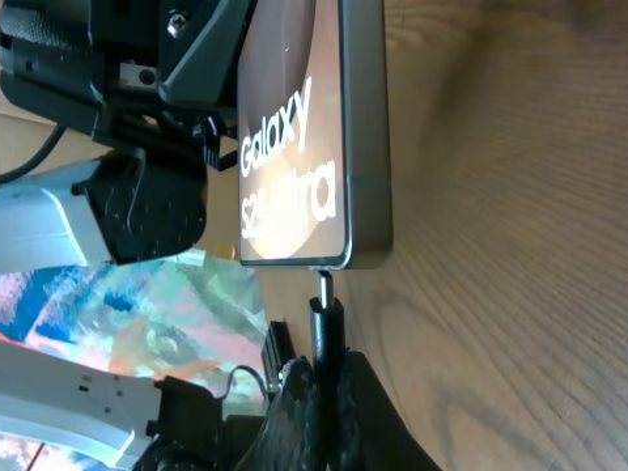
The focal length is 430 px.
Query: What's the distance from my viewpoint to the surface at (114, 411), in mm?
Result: Somewhere near 351 mm.
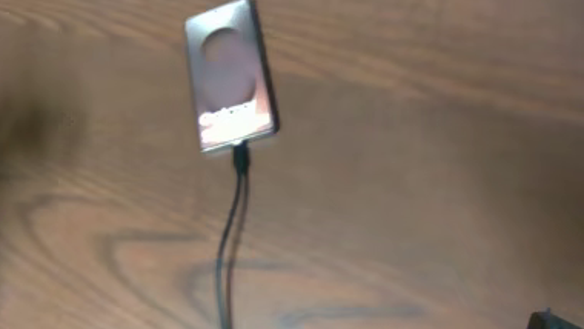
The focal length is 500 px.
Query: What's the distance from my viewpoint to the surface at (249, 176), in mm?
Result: Somewhere near 462 mm.
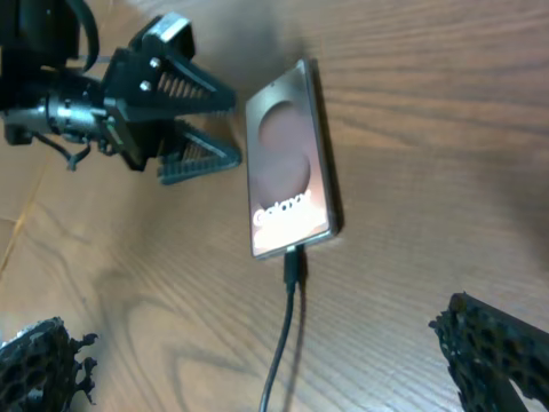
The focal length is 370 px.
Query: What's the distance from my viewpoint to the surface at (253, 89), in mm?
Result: Somewhere near 374 mm.
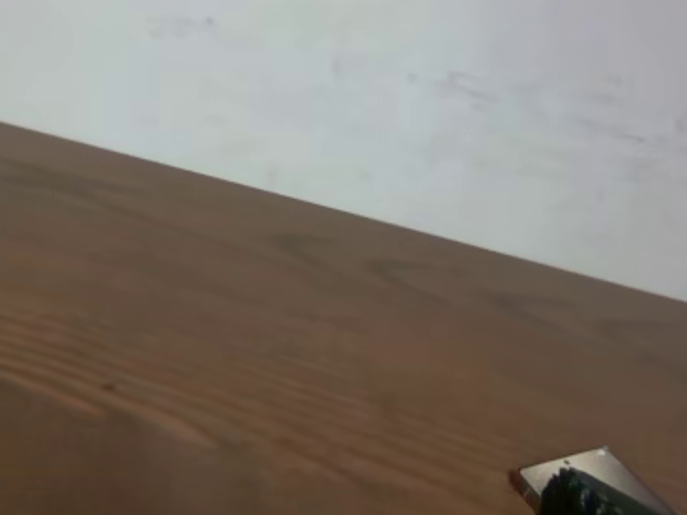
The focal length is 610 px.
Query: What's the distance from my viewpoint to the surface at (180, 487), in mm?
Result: Somewhere near 280 mm.
